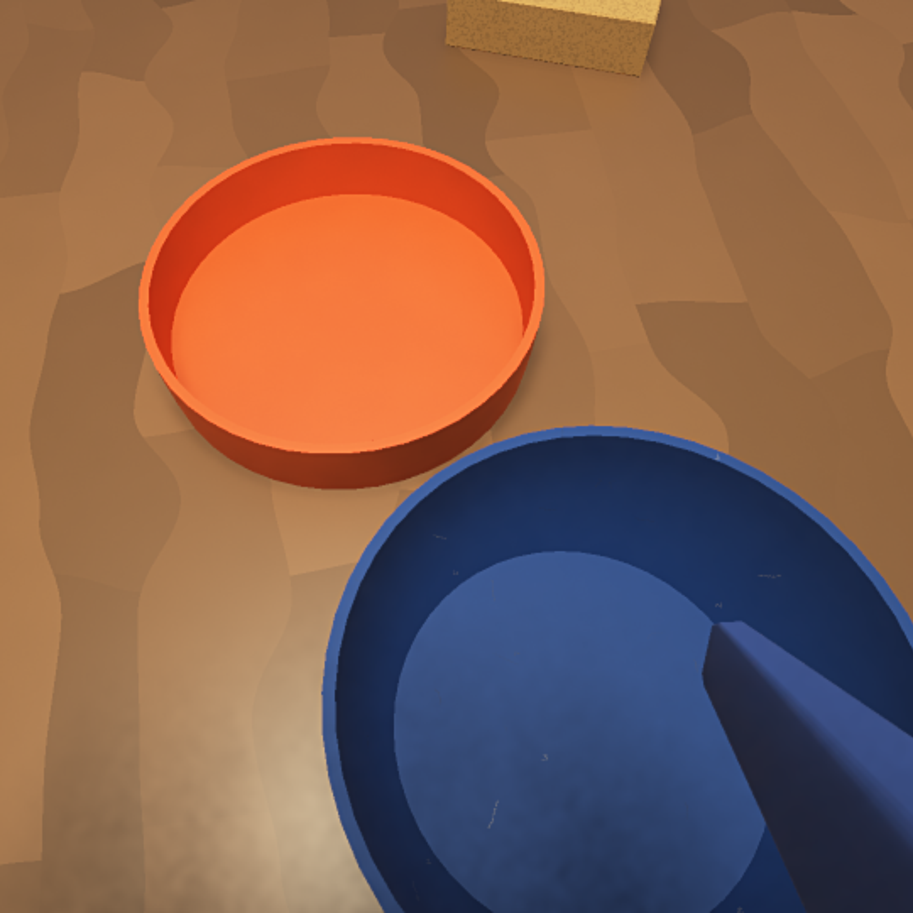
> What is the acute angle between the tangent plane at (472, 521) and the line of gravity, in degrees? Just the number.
14
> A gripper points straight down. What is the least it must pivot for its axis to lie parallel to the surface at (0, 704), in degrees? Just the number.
90
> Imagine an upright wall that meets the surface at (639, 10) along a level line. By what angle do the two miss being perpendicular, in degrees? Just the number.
1
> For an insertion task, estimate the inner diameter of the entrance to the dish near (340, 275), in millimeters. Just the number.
117
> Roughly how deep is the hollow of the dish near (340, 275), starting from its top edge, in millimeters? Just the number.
22
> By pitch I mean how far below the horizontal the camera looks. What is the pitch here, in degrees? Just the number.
62
